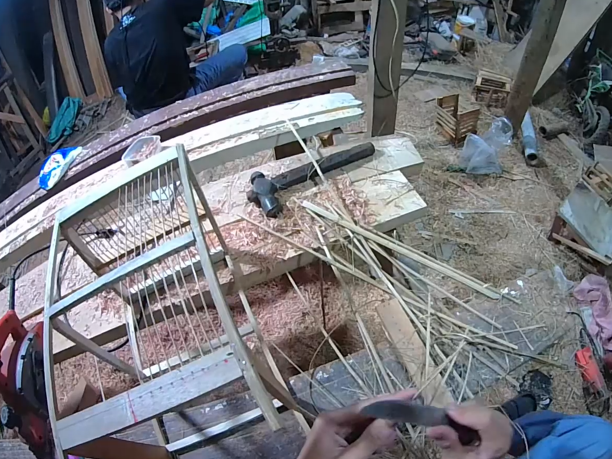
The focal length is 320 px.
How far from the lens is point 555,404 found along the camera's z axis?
69.0 centimetres

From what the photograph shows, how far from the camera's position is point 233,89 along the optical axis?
0.888 metres

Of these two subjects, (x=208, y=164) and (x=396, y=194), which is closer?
(x=396, y=194)

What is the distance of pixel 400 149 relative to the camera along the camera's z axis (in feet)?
2.229

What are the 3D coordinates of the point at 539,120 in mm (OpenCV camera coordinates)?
(1646, -846, 1776)

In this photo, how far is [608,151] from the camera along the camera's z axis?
1.383 m

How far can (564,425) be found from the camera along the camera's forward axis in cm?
37.8

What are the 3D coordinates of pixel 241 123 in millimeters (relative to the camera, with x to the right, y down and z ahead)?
(-177, -273, 793)

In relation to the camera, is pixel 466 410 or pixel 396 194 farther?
pixel 396 194

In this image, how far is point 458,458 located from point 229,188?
596mm

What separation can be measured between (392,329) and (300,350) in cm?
48.0

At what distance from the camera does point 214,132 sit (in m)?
0.776

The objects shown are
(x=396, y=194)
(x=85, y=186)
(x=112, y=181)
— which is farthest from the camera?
(x=85, y=186)

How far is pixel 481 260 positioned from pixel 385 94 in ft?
2.431

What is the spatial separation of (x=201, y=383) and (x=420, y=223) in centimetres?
114.2

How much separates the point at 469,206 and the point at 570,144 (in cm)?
121.9

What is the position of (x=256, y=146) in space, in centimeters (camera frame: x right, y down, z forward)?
(-12.9, -20.8, 78.1)

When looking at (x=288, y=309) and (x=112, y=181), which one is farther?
(x=288, y=309)

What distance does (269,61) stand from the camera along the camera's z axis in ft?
7.173

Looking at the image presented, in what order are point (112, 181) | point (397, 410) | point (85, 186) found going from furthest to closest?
point (85, 186) > point (112, 181) > point (397, 410)

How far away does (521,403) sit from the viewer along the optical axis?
692 mm

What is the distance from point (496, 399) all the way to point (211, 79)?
188.9cm

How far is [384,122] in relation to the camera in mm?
1269
